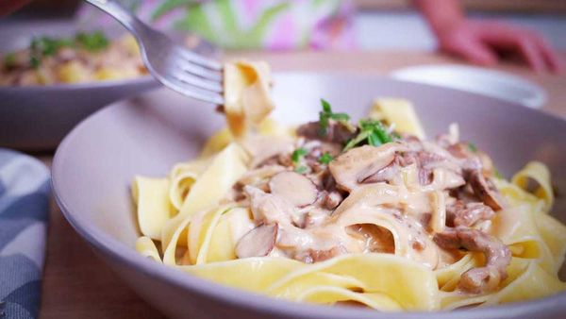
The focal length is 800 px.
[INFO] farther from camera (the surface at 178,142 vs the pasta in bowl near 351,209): The surface at 178,142
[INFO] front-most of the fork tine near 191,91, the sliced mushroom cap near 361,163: The sliced mushroom cap
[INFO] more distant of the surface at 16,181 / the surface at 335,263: The surface at 16,181
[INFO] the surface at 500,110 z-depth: 40.5 cm
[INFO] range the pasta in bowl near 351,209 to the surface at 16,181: 15.5 cm
